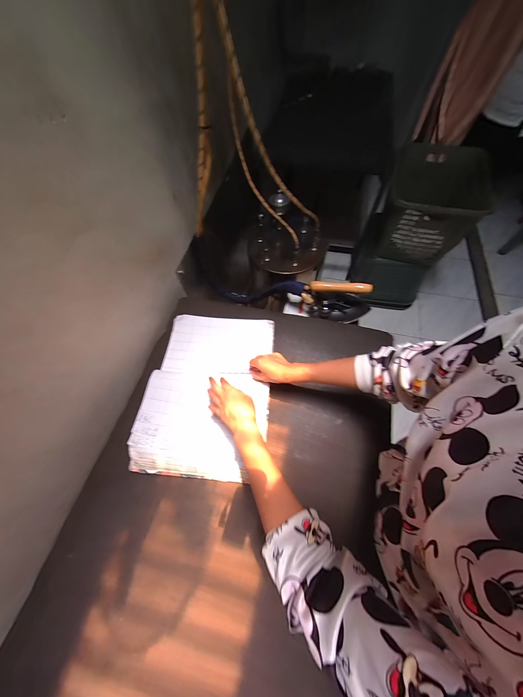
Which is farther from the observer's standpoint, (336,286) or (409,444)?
(336,286)

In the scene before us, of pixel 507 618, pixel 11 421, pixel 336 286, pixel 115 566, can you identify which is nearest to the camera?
pixel 507 618

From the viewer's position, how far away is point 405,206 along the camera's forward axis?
100.1cm

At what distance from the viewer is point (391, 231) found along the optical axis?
1.177 m

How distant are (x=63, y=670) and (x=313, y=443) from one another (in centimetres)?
60.1

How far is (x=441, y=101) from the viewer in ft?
4.092

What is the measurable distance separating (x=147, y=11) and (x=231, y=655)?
1.229 metres

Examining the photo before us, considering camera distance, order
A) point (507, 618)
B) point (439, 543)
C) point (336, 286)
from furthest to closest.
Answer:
point (336, 286) > point (439, 543) > point (507, 618)

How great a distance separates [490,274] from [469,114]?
0.929 meters

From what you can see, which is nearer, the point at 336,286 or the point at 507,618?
the point at 507,618

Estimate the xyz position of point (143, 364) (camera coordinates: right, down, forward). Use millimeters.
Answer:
(-333, 44, 643)

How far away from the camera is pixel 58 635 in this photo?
1.399 feet

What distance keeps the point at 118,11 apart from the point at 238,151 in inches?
24.25

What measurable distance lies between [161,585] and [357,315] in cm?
80.1

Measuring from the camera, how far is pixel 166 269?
2.318 ft

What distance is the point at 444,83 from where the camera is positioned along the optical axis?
1.169 m

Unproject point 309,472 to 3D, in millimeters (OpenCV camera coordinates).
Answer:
(113, 291, 536)

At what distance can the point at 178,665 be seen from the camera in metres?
0.395

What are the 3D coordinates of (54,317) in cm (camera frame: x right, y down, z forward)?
(-39.3, -5.9, 43.1)

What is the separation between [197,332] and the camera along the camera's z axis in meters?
0.686

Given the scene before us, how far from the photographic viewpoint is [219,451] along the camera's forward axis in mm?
539

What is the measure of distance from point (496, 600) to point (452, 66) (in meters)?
1.965

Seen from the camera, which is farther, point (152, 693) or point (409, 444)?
point (152, 693)
